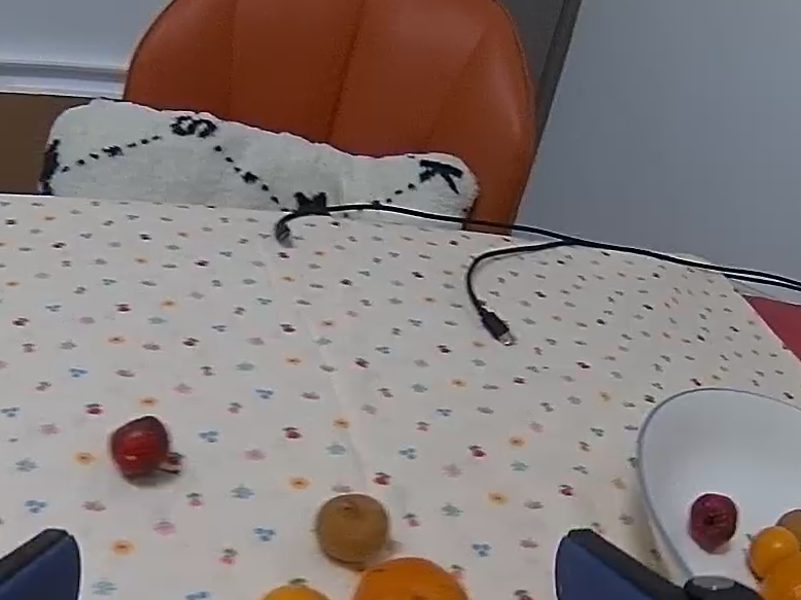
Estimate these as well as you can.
To bring the brown fruit at (349, 525) into the middle of the view after focusing on the red fruit at (716, 516), should I tell the operator to pan right or left? Answer in JSON.
Answer: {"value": "left"}
To move the red fruit at (716, 516) to the centre of the picture, should it be slid left or right? Answer in JSON.
Answer: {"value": "left"}
